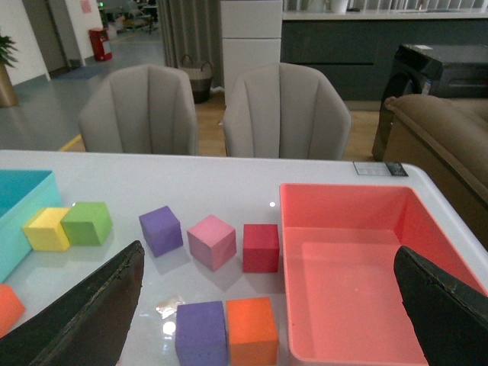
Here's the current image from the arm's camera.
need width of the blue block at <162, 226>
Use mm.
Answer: 70 mm
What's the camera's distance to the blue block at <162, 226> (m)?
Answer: 0.55 m
